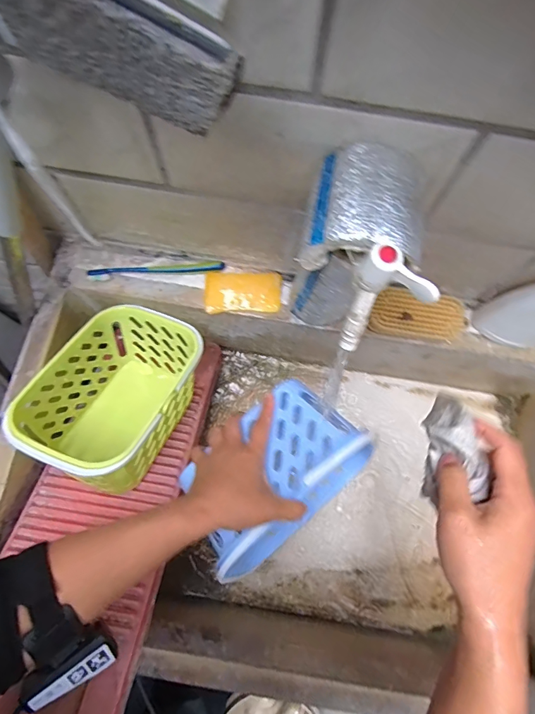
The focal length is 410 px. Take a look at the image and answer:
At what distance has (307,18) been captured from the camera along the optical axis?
25.2 cm

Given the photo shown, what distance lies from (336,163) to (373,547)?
59.2 centimetres

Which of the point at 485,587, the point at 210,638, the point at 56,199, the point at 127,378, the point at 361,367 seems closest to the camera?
the point at 485,587

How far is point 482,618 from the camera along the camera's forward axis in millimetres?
264

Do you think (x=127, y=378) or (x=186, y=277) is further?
(x=127, y=378)

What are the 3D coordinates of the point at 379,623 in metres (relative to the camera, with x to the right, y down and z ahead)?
(0.175, 0.418, 0.645)

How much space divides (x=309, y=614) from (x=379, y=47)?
709mm

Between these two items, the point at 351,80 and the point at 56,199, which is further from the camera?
the point at 56,199

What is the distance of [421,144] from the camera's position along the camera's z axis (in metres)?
0.33

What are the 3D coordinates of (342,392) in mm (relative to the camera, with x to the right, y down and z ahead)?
(134, 64, 733)

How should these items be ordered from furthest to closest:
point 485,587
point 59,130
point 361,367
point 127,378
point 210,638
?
point 361,367 → point 127,378 → point 210,638 → point 59,130 → point 485,587

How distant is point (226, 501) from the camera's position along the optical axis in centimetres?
39.2

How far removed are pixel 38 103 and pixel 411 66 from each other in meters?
0.29

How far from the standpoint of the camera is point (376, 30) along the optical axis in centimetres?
24.6

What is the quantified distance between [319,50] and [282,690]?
1.988 feet

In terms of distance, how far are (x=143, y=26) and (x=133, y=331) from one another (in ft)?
1.56

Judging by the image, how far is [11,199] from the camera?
1.226 feet

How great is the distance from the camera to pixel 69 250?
0.58 meters

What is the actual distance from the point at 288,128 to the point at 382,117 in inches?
2.94

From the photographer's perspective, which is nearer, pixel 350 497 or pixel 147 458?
pixel 147 458

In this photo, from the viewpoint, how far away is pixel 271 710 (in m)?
1.13

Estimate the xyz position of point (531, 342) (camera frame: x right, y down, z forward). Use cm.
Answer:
(34.9, -1.9, 54.3)

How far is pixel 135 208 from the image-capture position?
488 mm
